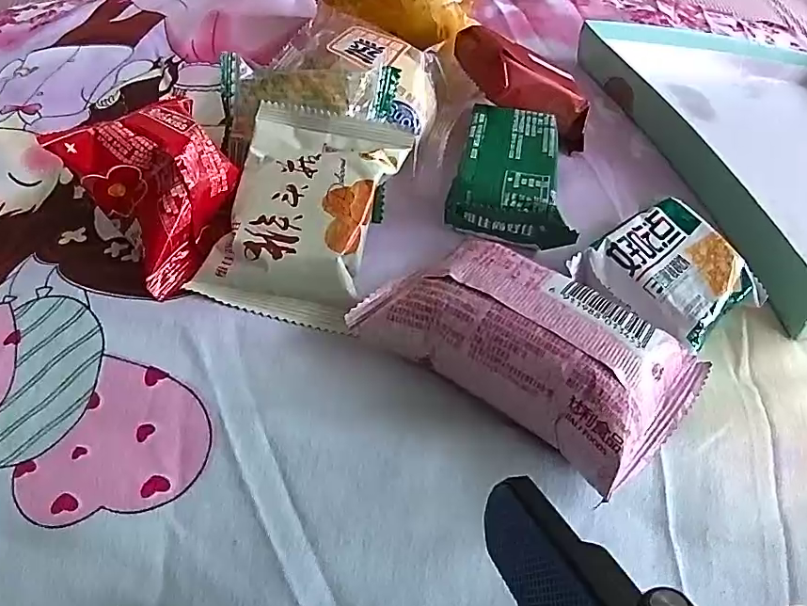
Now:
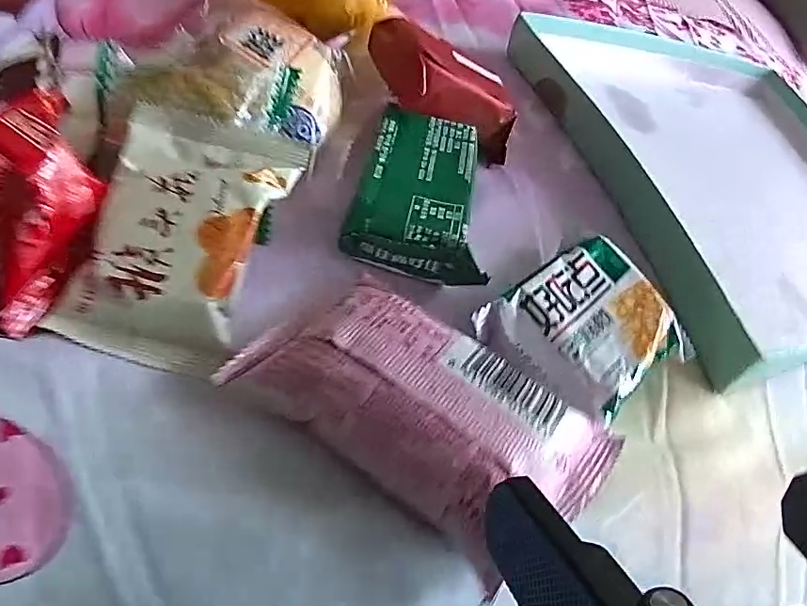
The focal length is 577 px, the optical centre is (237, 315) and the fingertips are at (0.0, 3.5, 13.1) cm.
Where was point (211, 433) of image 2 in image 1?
[342, 372]
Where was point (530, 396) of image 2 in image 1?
[623, 316]
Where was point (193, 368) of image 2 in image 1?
[323, 319]
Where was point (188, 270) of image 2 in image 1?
[318, 232]
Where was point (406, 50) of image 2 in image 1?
[488, 55]
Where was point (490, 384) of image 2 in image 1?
[587, 305]
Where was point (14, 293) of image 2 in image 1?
[159, 259]
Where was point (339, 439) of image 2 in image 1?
[457, 370]
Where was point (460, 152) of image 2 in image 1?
[543, 136]
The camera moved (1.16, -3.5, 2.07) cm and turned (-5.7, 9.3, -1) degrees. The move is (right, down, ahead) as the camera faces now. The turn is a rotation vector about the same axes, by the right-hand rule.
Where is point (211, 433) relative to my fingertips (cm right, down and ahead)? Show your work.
Same point in image 1: (342, 372)
Lens distortion: small
With the camera's turn undone = (342, 372) rotated by (5.7, -9.3, 1) degrees = (246, 315)
Disparity in y = 315 - 433 = -118 px
Pixels from centre = 315 - 315 = 0 px
Depth = (focal length * move down - pixels from centre * move ahead) / disparity = (577 * (-3.5) - 0 * 2.07) / (-118) = (-2019.5 - 0) / (-118) = -2019.5 / (-118) = 17.1 cm
Right of the camera = (x - centre x) * depth / focal length = (211 - 237) * 17.1 / 577 = -0.8 cm
Down from the camera = (y - centre y) * depth / focal length = (433 - 315) * 17.1 / 577 = 3.5 cm
From the fingertips = (right, down, depth) - fingertips = (-0.8, 3.5, 17.1) - (0.0, 3.5, 13.1) = (-0.8, 0.0, 4.0) cm
Between the fingers? no
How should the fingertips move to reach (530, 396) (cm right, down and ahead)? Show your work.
Same point in image 1: (623, 316)
Lens distortion: noticeable, but triangulation still works here
With the camera's turn undone = (623, 316) rotated by (5.7, -9.3, 1) degrees = (501, 266)
Disparity in y = 266 - 396 = -130 px
Pixels from centre = 266 - 315 = -49 px
Depth = (focal length * move down - pixels from centre * move ahead) / disparity = (577 * (-3.5) - (-49) * 2.07) / (-130) = (-2019.5 - (-101.43)) / (-130) = -1918.07 / (-130) = 14.8 cm
Right of the camera: about 8.3 cm
Down from the camera: about 2.3 cm
From the fingertips = (right, down, depth) - fingertips = (8.3, 2.3, 14.8) - (0.0, 3.5, 13.1) = (8.3, -1.2, 1.7) cm
Between the fingers? no
